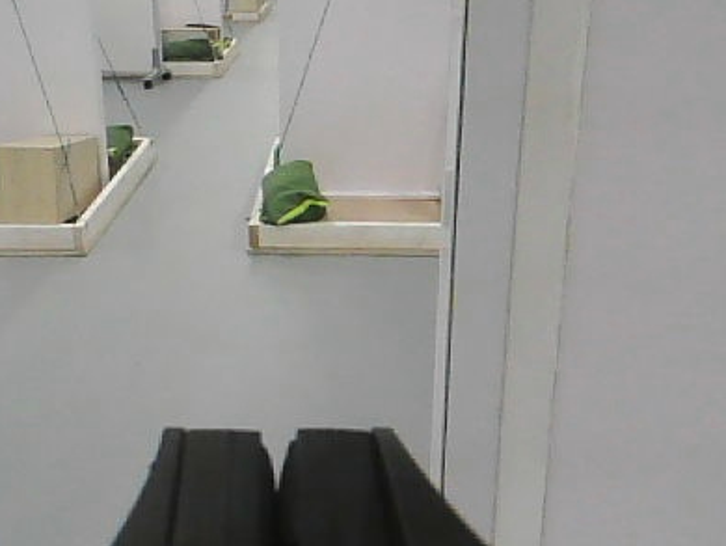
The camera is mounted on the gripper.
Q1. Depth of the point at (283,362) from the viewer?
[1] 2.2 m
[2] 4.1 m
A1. 1

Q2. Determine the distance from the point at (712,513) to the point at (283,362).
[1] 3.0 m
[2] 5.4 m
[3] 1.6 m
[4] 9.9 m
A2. 3

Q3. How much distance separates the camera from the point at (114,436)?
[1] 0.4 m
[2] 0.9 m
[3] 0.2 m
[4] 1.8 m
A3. 4

